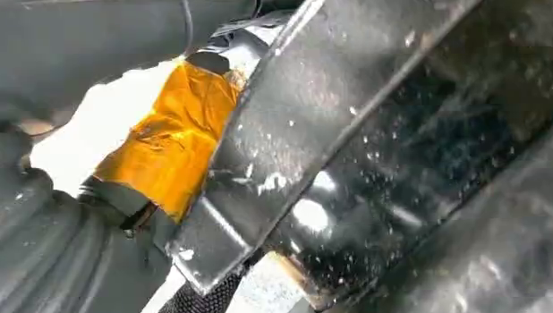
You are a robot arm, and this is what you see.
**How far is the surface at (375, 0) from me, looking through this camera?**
4.3 centimeters.

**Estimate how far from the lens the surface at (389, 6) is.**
4.2 centimeters.

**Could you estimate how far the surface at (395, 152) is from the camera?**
4.6 centimeters.

